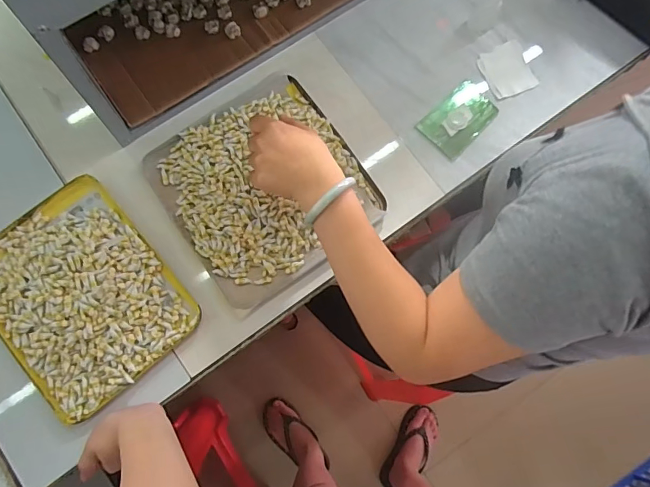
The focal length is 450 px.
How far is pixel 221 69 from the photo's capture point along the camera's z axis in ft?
1.924

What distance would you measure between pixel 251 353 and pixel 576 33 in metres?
1.006

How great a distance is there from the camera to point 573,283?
1.132 feet

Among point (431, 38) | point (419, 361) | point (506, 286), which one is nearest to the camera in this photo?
point (506, 286)

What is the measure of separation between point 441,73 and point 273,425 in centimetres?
96.7

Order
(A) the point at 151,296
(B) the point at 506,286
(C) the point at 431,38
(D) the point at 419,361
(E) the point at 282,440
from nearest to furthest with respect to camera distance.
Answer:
(B) the point at 506,286
(D) the point at 419,361
(A) the point at 151,296
(C) the point at 431,38
(E) the point at 282,440

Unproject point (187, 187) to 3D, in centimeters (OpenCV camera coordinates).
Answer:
(-17.7, -7.1, 55.6)

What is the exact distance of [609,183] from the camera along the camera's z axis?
0.339m

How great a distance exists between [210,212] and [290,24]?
0.287 m

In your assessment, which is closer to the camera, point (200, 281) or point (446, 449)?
point (200, 281)

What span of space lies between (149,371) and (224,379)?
0.728 m

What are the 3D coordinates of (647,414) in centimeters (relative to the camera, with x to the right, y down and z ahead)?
(89.6, 47.9, 133.6)

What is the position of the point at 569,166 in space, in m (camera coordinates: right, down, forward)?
(0.200, -0.063, 0.389)

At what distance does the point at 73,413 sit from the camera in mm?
486

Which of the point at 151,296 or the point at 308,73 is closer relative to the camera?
the point at 151,296

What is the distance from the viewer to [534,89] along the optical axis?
653mm

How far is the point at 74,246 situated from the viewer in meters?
0.513

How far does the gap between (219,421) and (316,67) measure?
3.018ft

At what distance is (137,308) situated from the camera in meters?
0.512

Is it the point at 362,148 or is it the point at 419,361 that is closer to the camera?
the point at 419,361

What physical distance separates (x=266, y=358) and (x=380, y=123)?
83.6cm

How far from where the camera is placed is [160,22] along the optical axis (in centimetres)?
58.4

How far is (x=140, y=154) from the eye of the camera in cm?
56.3
